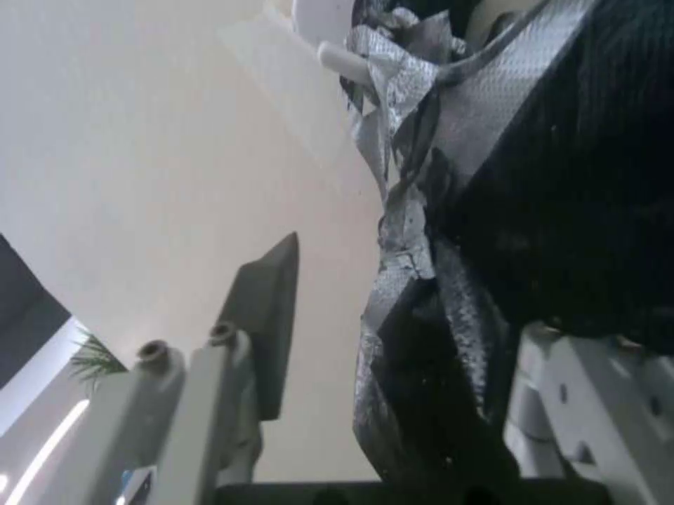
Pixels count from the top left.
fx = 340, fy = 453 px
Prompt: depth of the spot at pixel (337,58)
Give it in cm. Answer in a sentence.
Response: The camera depth at the spot at pixel (337,58) is 11.5 centimetres.

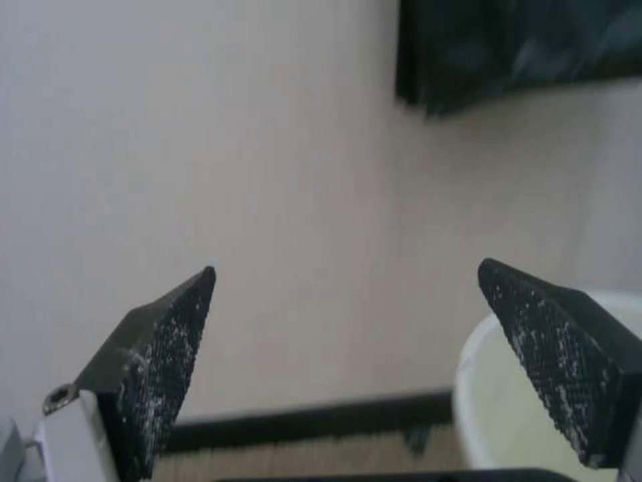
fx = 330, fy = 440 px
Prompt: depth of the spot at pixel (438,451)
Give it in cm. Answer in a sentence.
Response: The camera depth at the spot at pixel (438,451) is 54.9 centimetres.

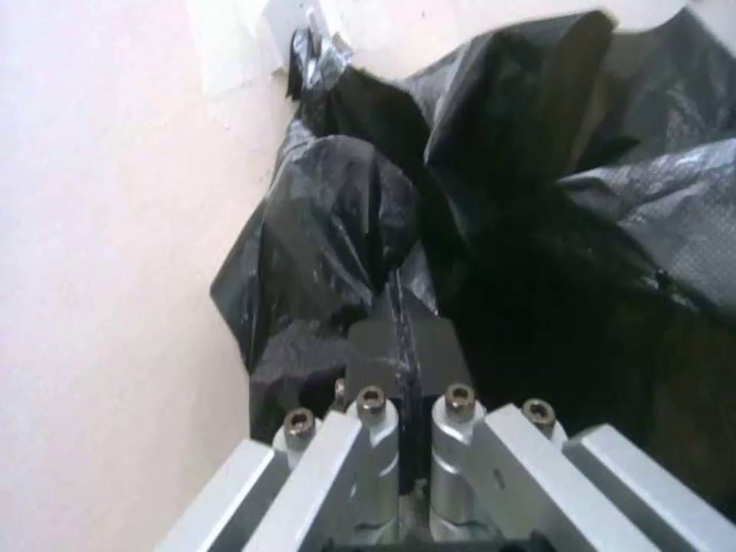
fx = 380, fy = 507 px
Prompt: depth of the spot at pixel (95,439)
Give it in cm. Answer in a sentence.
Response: The camera depth at the spot at pixel (95,439) is 25.6 centimetres.

